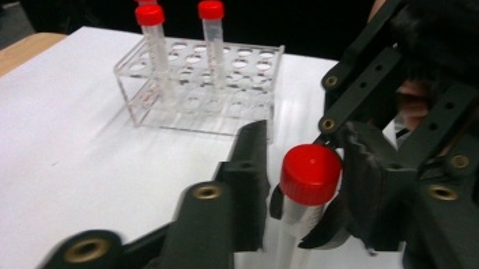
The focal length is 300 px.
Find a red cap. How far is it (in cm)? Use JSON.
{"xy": [312, 162], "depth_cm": 10.5}
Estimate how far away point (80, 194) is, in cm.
25.6
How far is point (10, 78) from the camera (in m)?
0.376
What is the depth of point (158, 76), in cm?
27.8
